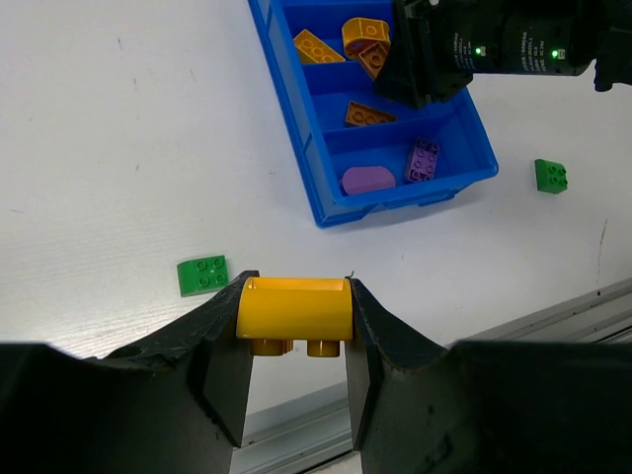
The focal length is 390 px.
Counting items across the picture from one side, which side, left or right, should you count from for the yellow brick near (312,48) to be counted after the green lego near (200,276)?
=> left
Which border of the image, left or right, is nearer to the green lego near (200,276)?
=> left
